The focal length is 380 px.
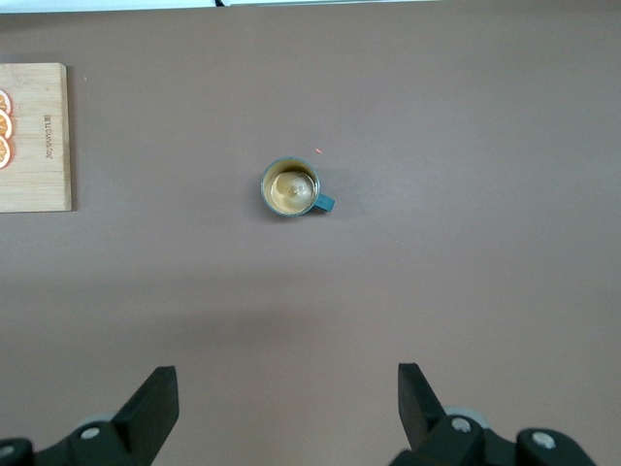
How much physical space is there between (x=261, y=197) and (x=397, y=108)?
0.864 ft

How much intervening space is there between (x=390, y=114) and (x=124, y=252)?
49.3 cm

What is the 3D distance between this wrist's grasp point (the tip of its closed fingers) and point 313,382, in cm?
49.4

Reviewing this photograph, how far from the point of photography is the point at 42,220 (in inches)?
24.47

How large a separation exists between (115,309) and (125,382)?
0.124 m

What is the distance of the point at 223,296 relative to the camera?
0.621 m

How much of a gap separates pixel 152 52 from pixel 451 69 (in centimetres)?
48.8

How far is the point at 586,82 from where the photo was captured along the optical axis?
0.599m

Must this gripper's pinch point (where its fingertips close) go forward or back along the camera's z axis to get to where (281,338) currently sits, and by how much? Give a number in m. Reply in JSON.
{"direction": "forward", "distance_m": 0.457}

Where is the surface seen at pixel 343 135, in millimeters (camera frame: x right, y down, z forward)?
(50, -161, 610)

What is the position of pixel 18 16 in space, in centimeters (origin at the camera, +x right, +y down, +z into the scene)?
(-48.2, -35.8, 61.3)

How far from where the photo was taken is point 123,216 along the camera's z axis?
62.0 cm

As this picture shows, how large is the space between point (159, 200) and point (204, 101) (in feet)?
0.585

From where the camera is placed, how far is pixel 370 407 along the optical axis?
621mm

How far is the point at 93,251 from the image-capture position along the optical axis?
2.041ft

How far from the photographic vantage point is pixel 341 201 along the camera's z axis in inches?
24.14

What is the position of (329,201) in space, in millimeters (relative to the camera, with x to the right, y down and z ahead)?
(26, -52, 588)

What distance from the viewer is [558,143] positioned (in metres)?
0.603

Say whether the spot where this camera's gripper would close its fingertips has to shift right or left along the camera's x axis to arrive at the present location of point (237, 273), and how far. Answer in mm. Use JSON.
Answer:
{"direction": "left", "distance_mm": 114}

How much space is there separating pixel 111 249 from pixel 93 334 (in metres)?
0.148

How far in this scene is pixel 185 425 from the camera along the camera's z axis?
2.059 ft

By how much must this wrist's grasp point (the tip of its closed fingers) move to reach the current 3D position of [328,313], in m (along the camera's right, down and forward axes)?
(0.036, 0.069, 0.454)
